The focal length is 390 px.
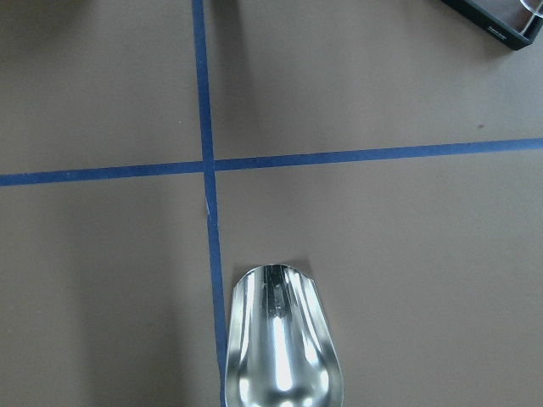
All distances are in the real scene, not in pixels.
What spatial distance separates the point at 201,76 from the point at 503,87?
286mm

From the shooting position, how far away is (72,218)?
0.347 m

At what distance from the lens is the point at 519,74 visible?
1.231ft

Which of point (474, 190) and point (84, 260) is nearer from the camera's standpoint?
point (84, 260)

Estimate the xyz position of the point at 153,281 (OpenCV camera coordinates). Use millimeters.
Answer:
(-107, 71, 352)

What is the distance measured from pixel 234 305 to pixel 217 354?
49 mm

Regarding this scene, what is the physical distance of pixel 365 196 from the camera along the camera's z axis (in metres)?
0.365

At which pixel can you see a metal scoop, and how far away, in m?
[280,348], 0.338 m

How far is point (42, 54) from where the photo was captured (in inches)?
13.58

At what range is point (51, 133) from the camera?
1.133 feet

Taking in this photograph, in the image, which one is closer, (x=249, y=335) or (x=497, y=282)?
(x=249, y=335)

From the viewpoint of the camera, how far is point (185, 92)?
35.4 cm

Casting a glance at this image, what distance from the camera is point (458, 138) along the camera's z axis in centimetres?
37.1

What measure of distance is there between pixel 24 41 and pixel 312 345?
368 millimetres

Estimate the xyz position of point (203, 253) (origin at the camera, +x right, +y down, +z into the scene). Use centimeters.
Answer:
(-6.3, 4.7, 35.5)

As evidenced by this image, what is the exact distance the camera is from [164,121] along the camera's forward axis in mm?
352

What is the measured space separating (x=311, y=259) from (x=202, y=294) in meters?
0.104
